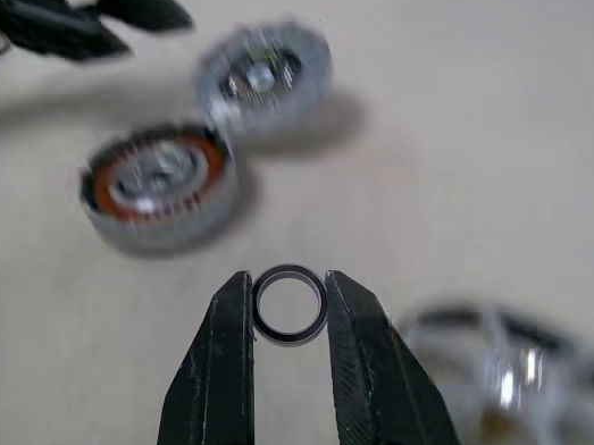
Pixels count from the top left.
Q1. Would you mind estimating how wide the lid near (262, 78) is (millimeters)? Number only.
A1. 89

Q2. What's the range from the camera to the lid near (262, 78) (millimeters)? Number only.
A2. 267

